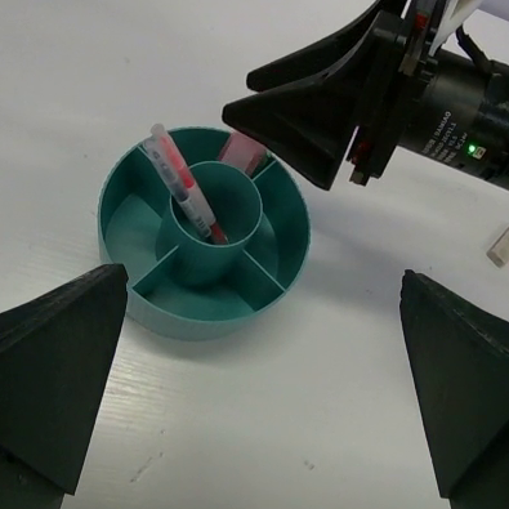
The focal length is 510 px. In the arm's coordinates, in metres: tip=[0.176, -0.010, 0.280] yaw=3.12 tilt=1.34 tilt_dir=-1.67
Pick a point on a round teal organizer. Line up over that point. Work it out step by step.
Round teal organizer: at (196, 289)
Where the gripper would land: (156, 392)
Error right in the picture ≈ 0.019 m
Error up in the picture ≈ 0.075 m
Picture right, in the arm's axes = (cos(yaw), sin(yaw)) = (cos(3.12), sin(3.12)) = (-1.000, 0.022)
Picture up, in the arm's axes = (-sin(yaw), cos(yaw)) = (-0.022, -1.000)
Move = error right · picture right + error up · picture up = 0.019 · (-1.000, 0.022) + 0.075 · (-0.022, -1.000) = (-0.021, -0.075) m
Target = tip + move = (0.176, -0.010) + (-0.021, -0.075) = (0.155, -0.085) m
Distance to move = √((-0.021)² + (-0.075)²) = 0.078 m
Lined up already (within 0.02 m)? 0.078 ≥ 0.02, so no
